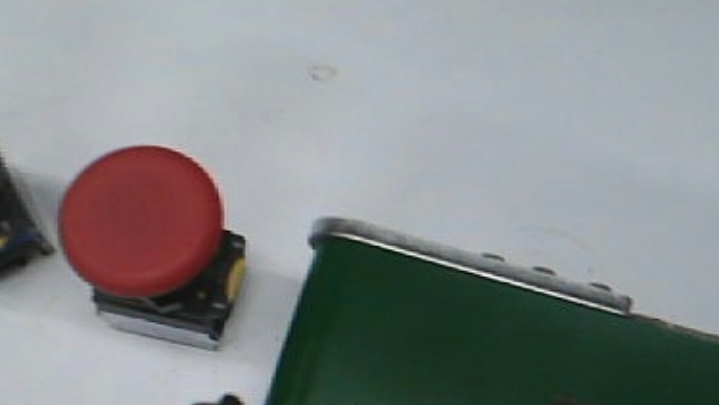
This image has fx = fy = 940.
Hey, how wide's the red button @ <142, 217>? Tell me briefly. Somewhere near 3.7 cm.
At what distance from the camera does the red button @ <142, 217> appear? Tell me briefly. Roughly 22.4 cm.
